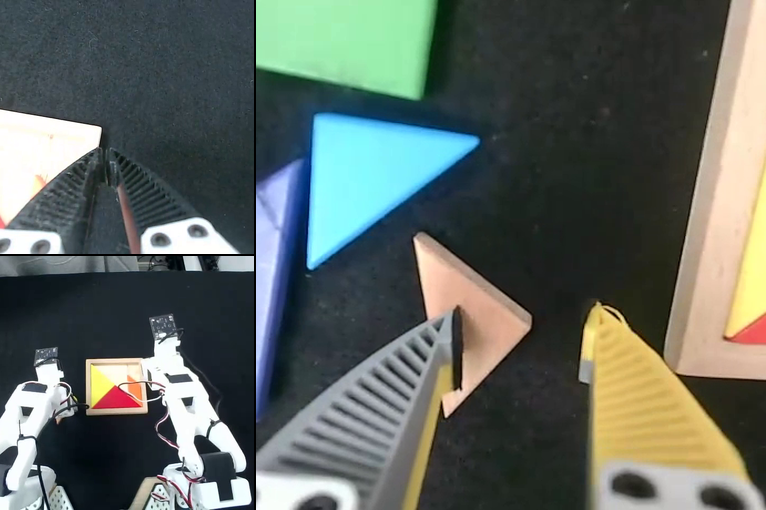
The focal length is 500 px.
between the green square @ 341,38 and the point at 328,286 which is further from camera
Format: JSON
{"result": "point at 328,286"}

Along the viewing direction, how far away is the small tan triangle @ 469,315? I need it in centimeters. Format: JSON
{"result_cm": 11.9}

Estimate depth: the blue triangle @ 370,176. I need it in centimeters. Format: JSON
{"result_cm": 10.2}

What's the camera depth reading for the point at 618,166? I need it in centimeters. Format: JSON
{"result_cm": 11.6}

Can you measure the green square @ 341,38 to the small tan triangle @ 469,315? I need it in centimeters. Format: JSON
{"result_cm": 6.5}

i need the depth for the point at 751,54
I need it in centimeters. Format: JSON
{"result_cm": 10.7}

